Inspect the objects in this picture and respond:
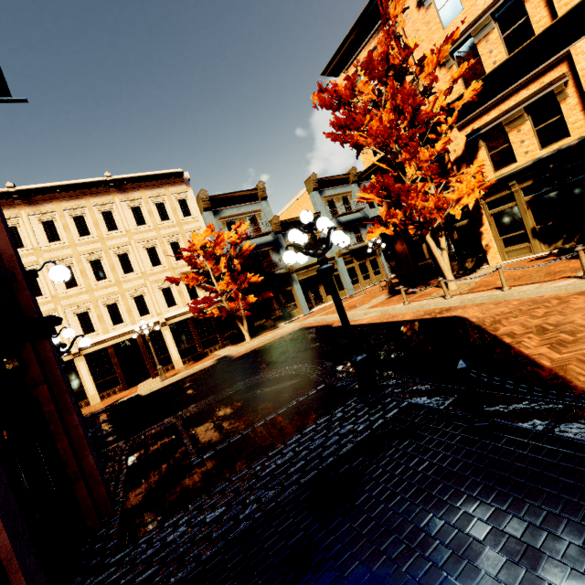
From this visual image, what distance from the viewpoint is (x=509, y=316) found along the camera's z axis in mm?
7445

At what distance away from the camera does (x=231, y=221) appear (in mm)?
23031

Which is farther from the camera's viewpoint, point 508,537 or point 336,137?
point 336,137

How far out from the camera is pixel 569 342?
5.19 metres

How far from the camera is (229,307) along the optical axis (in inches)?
827

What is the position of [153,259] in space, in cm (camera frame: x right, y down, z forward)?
(-970, -232, 2034)

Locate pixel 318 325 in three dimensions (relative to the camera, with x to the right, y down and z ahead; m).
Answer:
(1.51, 1.94, 16.98)

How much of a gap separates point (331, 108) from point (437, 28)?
672 cm

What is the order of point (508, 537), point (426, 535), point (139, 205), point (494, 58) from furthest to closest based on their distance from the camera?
point (139, 205), point (494, 58), point (426, 535), point (508, 537)

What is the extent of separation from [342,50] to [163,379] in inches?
871

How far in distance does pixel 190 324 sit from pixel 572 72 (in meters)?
22.6

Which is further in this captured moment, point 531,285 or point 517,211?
point 517,211

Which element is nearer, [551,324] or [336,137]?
[551,324]

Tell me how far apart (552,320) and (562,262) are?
593cm

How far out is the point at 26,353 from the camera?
446 cm

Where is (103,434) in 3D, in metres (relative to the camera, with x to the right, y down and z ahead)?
(-6.78, 5.10, 10.50)

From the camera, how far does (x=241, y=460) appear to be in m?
5.04

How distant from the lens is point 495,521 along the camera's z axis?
2510 mm

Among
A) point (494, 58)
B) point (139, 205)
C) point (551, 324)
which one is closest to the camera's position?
point (551, 324)

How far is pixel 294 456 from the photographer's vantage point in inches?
178

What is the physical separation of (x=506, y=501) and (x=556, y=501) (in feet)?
1.19

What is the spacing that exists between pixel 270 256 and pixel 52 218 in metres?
14.4

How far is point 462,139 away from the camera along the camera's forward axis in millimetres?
14250
